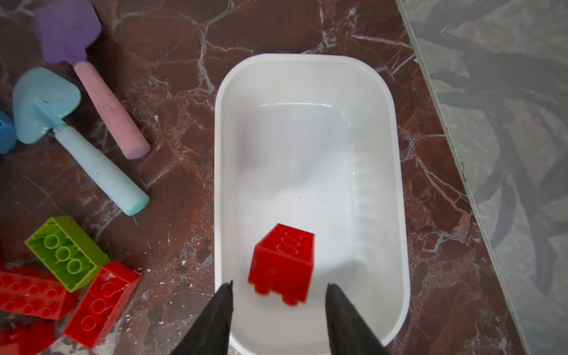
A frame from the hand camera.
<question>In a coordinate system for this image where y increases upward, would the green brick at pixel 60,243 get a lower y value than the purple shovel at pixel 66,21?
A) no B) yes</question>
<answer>B)</answer>
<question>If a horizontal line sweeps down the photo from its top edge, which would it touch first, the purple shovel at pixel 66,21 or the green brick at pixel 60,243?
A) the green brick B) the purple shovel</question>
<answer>B)</answer>
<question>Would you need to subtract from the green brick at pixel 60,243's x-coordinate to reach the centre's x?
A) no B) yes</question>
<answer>A)</answer>
